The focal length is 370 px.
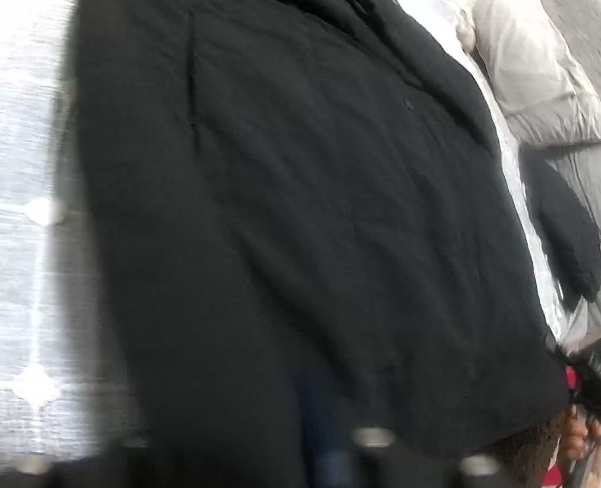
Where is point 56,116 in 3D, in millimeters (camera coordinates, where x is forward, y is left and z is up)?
(130, 105, 60)

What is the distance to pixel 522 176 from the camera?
764 mm

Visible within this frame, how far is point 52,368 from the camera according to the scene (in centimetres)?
9.8

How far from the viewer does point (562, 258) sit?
664mm

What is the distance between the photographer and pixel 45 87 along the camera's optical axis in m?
0.13

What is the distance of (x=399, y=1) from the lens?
2.128 feet

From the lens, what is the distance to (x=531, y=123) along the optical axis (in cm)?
86.6

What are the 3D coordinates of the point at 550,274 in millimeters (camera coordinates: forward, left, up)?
(694, -573, -52)

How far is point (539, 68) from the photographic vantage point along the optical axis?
817 millimetres

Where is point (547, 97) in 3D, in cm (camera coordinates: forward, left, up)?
(81.3, -71.2, 43.5)

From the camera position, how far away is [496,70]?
89.9 centimetres

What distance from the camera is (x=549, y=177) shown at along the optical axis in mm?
754
